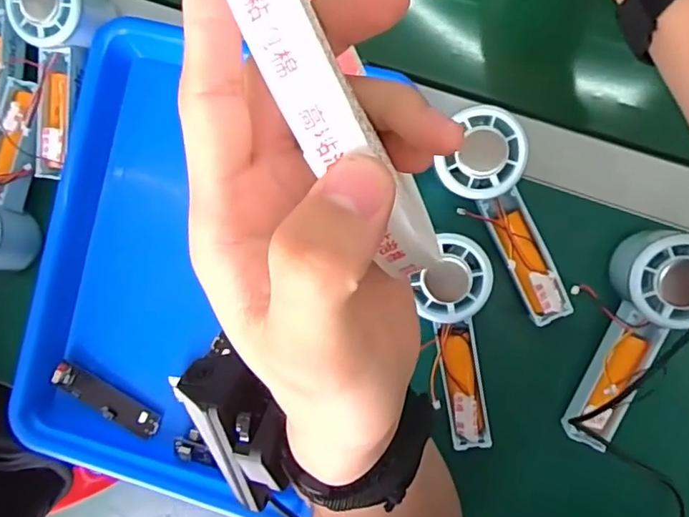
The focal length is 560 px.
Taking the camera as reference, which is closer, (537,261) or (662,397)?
(537,261)

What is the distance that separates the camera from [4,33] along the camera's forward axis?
16.47 inches

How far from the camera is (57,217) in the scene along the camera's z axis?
0.41 m

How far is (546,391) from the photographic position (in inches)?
15.89

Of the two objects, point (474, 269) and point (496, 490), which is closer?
point (474, 269)

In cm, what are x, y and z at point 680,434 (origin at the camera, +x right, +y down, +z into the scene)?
(25.8, 13.5, 43.5)

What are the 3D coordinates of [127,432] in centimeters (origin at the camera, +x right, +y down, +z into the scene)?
(-17.0, 13.7, 43.3)

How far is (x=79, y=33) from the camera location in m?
0.41

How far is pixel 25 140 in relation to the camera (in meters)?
0.41

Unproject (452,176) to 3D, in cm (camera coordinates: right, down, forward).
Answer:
(6.9, -5.3, 36.0)

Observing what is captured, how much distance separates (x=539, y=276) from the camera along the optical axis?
380 mm

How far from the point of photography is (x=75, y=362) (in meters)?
0.45

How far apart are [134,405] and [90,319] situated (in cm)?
8.3

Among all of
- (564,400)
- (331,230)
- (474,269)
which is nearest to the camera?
(331,230)

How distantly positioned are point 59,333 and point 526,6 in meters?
0.44

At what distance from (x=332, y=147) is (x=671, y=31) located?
227mm

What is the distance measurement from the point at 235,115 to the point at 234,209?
0.03 m

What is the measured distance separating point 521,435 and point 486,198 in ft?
0.57

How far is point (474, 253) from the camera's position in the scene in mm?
359

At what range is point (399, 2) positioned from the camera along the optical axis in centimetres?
15.9

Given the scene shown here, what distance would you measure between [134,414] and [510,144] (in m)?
0.34

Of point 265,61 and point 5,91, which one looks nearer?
point 265,61

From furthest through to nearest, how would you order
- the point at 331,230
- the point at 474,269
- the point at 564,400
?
the point at 564,400 > the point at 474,269 > the point at 331,230
